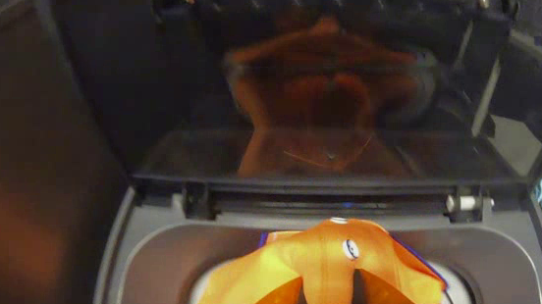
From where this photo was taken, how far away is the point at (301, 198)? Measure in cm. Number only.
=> 25.6
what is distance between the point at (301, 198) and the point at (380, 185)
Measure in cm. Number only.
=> 6.5
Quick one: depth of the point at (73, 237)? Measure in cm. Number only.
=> 24.4
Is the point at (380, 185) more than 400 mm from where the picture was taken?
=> no
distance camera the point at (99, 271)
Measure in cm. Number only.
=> 24.4
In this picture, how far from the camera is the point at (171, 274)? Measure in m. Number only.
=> 0.246
